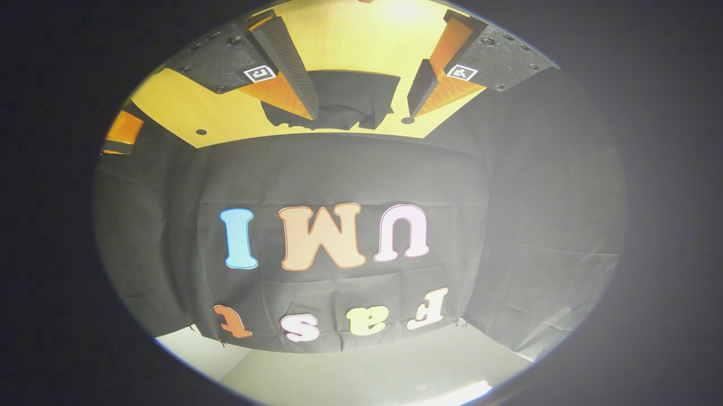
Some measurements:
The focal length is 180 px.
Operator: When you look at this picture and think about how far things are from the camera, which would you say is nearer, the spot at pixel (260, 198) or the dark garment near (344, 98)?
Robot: dark garment near (344, 98)
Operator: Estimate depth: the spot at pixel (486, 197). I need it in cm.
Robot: 86.3
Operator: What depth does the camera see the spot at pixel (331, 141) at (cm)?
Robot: 72.0
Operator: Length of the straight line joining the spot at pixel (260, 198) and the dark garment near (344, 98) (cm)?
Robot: 52.5
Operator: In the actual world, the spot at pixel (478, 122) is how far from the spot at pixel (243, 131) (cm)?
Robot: 122.8
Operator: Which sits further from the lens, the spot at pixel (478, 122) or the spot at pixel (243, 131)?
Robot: spot at pixel (478, 122)
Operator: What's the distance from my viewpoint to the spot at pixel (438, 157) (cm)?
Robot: 80.7
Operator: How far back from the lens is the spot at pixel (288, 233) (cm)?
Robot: 65.3
